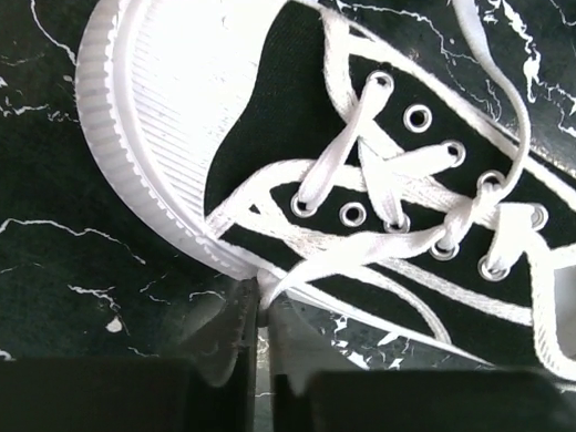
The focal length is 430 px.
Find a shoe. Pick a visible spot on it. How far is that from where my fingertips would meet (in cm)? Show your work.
Where the fingertips would meet: pixel (265, 293), depth ≈ 14.9 cm
Shoe: pixel (292, 153), depth ≈ 13.3 cm
Forward = object depth − fingertip depth = 13.3 − 14.9 = -1.6 cm
Right of the fingertips ≈ 0.9 cm
Down from the fingertips ≈ -4.5 cm
Distance = √(forward² + right² + down²) = √((-1.6)² + 0.9² + (-4.5)²) = 4.9 cm
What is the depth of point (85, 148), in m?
0.156
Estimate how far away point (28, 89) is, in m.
0.148
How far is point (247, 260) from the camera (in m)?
0.145
